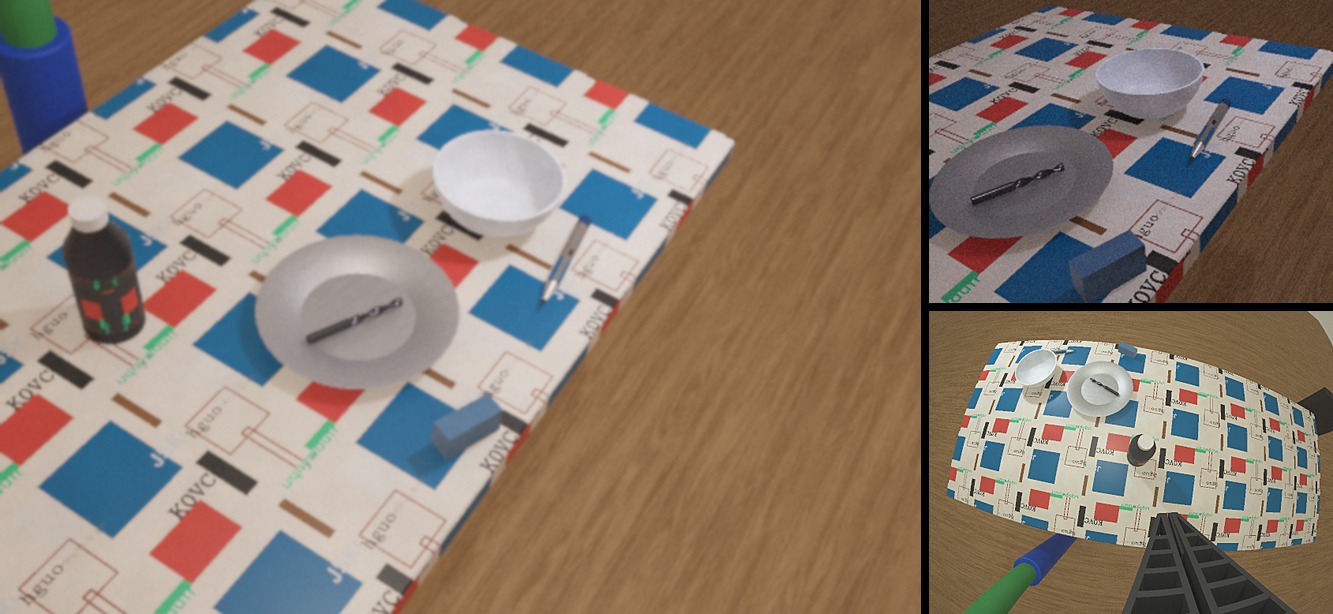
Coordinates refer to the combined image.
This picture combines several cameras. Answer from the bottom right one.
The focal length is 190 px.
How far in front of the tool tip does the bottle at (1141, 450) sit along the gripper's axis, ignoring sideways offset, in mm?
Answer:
approx. 270 mm
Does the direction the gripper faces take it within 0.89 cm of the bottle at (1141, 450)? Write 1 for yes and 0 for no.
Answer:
0
